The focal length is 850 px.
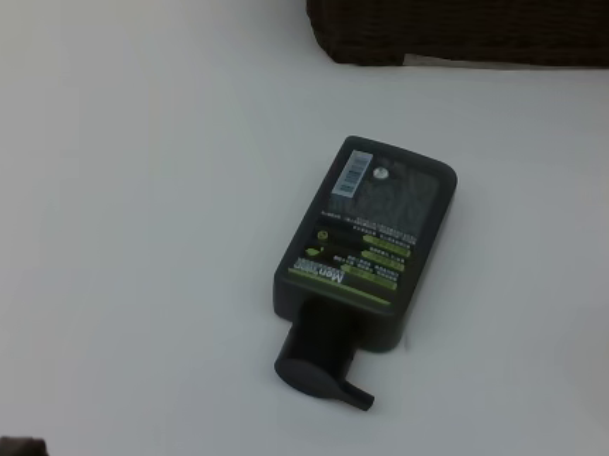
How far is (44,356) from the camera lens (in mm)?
416

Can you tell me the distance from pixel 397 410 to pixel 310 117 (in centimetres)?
19.4

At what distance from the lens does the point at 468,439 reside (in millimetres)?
394

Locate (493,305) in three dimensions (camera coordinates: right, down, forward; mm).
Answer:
(97, 40, 437)

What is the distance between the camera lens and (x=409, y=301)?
404 millimetres

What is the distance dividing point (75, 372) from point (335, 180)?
15.9 cm

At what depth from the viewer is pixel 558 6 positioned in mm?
494

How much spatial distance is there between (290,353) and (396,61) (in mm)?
229

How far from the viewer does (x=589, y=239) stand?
0.46 meters

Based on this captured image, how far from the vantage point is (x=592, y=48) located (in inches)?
20.64

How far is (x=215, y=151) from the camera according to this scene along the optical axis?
496mm

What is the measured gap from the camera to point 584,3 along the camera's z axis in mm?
491

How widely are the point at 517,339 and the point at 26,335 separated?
0.797 ft

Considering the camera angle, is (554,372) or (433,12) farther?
(433,12)

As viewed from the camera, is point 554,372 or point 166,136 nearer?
point 554,372

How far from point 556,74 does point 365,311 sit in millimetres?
236

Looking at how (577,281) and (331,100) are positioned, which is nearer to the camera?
(577,281)

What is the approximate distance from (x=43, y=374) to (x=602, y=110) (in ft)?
1.16

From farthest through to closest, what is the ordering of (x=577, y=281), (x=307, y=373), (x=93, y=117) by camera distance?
(x=93, y=117), (x=577, y=281), (x=307, y=373)

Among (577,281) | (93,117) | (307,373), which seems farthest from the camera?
(93,117)

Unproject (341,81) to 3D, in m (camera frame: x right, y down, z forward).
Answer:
(0.023, -0.091, 0.534)

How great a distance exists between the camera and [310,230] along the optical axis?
41.9 centimetres

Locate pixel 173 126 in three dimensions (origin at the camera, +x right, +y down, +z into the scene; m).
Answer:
(-0.077, -0.060, 0.507)
